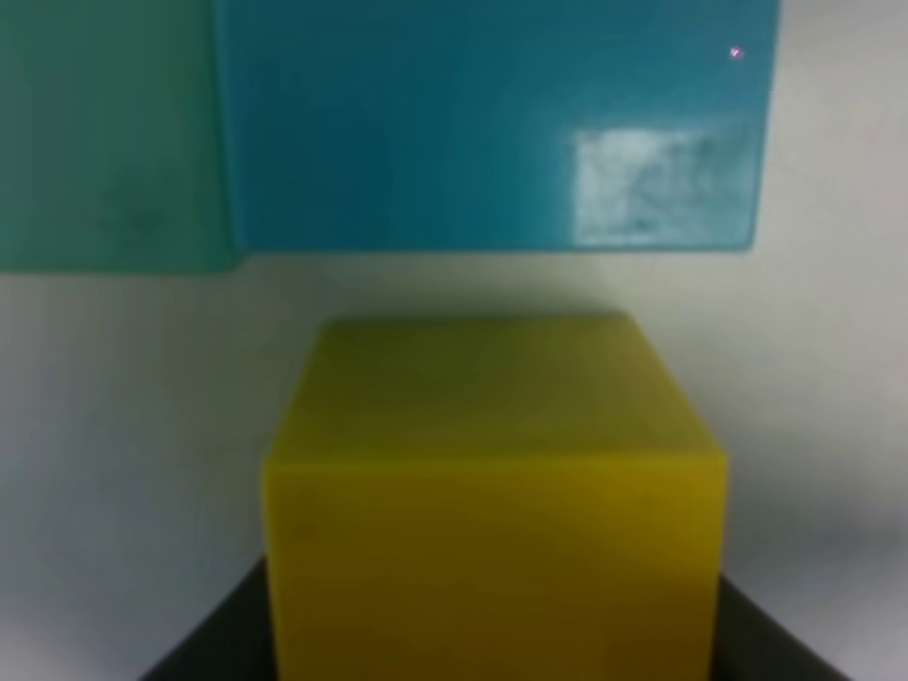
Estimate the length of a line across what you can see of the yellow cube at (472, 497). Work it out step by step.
True size ≈ 4.1 cm
Edge pixels: (264, 497), (725, 497)
Size in the image = 725 - 264 = 461 px
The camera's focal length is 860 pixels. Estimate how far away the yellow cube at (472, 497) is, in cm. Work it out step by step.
Depth = focal length * true size / size in the image = 860 * 4.1 / 461 = 7.6 cm
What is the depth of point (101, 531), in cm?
11.9
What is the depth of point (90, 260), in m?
0.07
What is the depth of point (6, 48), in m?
0.06
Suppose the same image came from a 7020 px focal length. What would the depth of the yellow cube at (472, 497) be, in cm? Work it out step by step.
Depth = focal length * true size / size in the image = 7020 * 4.1 / 461 = 62.4 cm
